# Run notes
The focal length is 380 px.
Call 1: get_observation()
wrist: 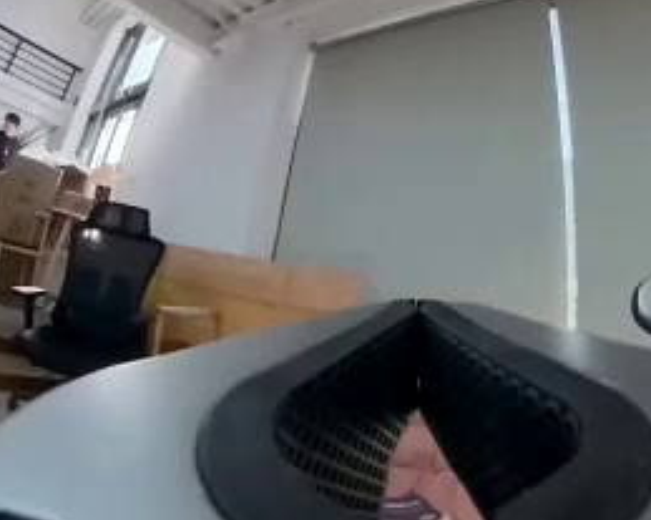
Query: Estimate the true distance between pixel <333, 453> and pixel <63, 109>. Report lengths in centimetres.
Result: Around 549 centimeters, point to point.
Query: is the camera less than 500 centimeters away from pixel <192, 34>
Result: yes
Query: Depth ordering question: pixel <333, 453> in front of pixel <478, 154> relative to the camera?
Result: yes
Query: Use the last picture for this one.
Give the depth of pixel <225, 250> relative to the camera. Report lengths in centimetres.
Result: It's roughly 241 centimeters from the lens.
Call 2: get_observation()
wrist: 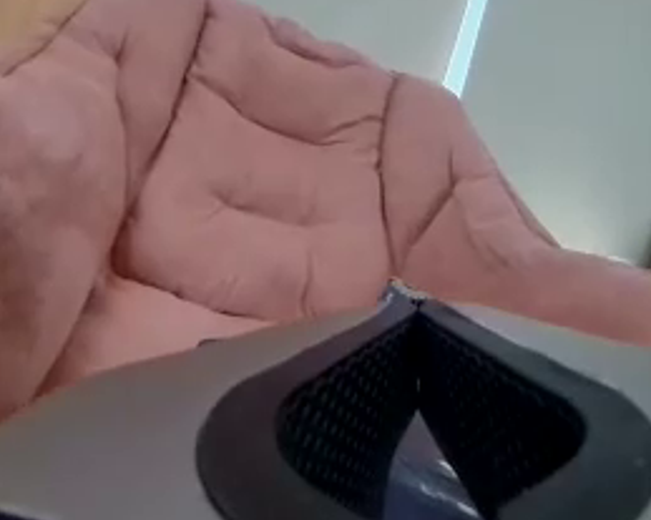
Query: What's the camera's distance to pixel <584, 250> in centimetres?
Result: It's about 112 centimeters away.
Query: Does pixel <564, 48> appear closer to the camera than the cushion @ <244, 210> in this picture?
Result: no
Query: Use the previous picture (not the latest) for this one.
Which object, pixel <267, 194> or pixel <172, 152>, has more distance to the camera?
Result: That would be pixel <172, 152>.
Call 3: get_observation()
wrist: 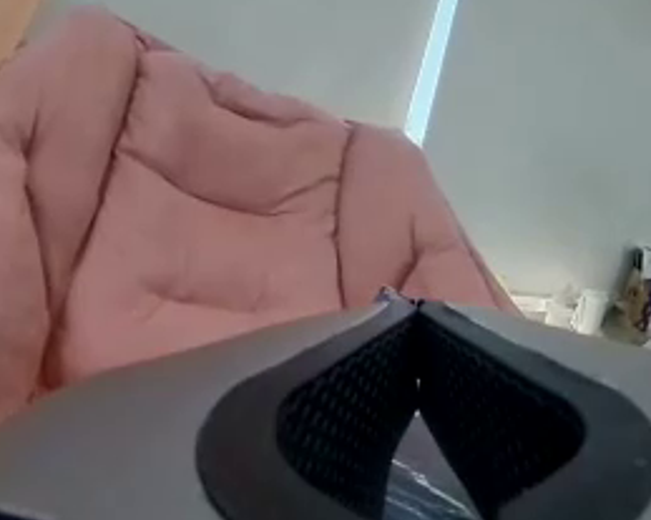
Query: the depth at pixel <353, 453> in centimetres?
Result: Somewhere near 10 centimeters.
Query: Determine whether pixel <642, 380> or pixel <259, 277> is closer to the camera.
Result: Closer: pixel <642, 380>
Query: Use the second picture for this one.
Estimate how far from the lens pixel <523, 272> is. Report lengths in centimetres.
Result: I'd say 34 centimeters.
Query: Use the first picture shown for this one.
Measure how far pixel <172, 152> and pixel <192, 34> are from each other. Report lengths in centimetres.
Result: It comes to 100 centimeters.
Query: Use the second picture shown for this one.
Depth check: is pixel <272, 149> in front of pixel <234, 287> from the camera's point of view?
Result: no
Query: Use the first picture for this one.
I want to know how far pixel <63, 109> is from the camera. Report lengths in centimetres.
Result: 417 centimeters from the camera.
